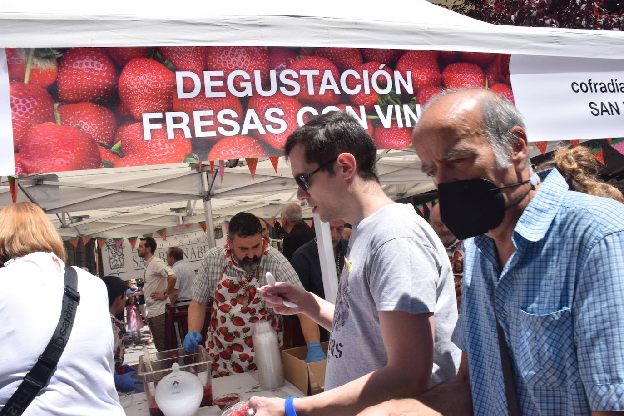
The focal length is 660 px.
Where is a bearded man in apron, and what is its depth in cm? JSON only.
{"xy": [239, 296], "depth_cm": 292.3}
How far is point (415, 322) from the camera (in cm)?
140.3
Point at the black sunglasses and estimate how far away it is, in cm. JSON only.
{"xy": [305, 178], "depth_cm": 167.6}
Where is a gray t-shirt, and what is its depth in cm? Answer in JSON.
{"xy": [391, 285], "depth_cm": 141.9}
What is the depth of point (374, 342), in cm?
152.8
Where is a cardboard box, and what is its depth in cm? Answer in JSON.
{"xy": [304, 370], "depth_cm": 238.6}
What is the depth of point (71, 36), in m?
1.855
